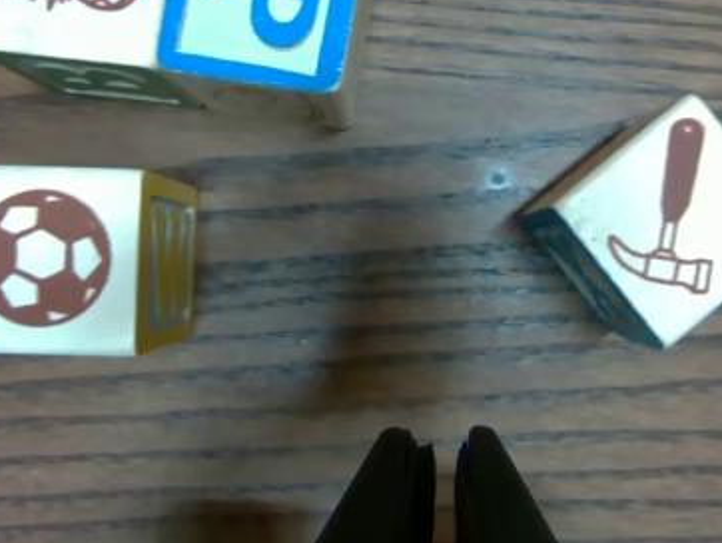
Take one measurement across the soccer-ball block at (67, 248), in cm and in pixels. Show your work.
True size ~ 2.9 cm
Edge pixels: (65, 353), (69, 168)
Size in the image = sqrt((69 - 65)**2 + (353 - 168)**2) = 185 px
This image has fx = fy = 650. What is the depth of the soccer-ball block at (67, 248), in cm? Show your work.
Distance from the camera = focal length * true size / size in the image = 650 * 2.9 / 185 = 10.2 cm
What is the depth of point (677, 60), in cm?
13.5
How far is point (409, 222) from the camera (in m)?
0.132
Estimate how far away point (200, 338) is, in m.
0.130
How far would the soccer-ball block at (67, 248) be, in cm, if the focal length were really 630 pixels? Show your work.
Distance from the camera = focal length * true size / size in the image = 630 * 2.9 / 185 = 9.9 cm
